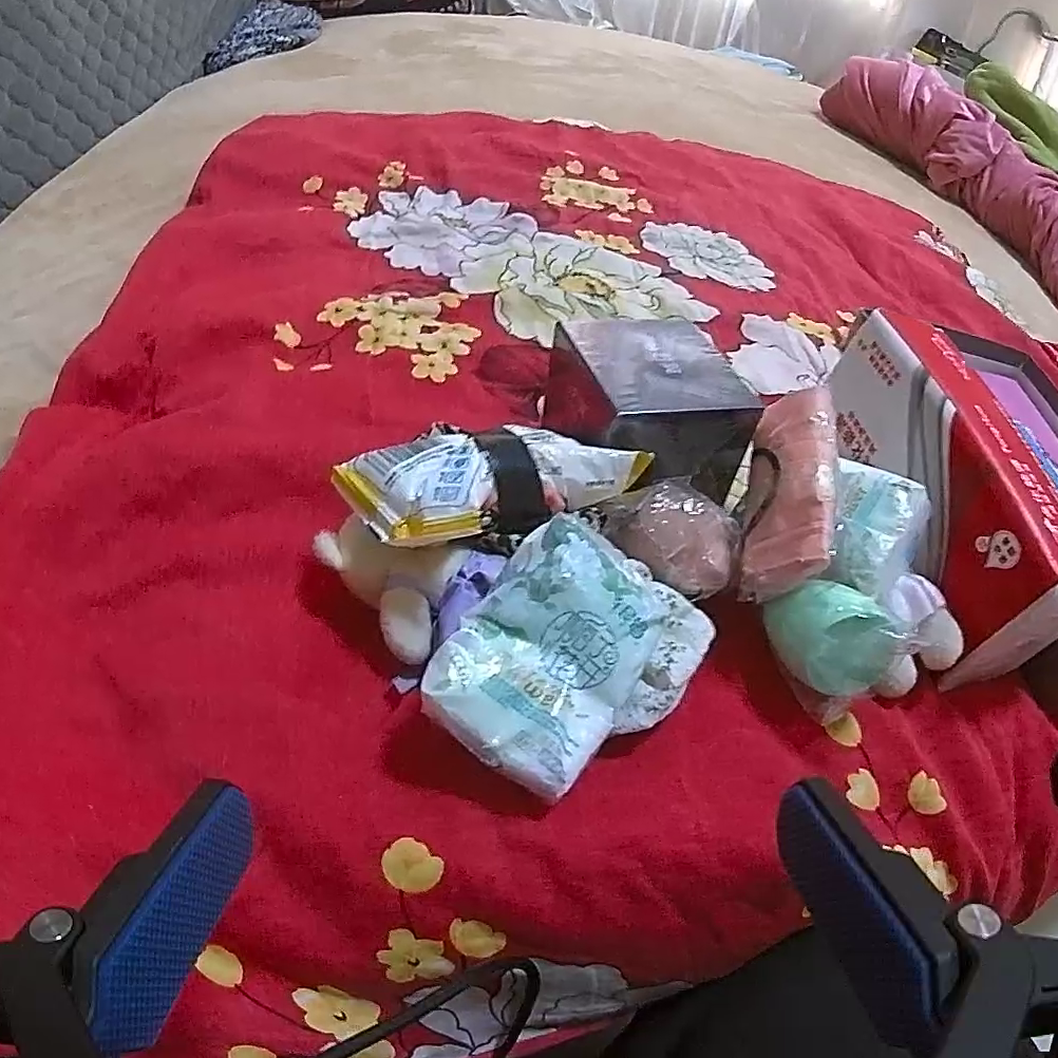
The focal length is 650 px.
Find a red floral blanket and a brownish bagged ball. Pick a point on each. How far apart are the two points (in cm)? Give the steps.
Red floral blanket: pixel (125, 622), depth ≈ 22.8 cm
Brownish bagged ball: pixel (685, 536), depth ≈ 24.4 cm
Offset across the image ≈ 22.6 cm
Depth offset = 24.4 − 22.8 = 1.6 cm
Distance = √(offset across the image² + depth offset²) = √(22.6² + 1.6²) = 22.7 cm
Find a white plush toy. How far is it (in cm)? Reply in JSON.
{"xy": [382, 580], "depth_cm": 22.9}
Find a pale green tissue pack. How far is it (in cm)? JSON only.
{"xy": [563, 657], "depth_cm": 20.0}
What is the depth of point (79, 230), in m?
0.409
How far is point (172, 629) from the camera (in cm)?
22.9
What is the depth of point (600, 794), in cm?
20.6
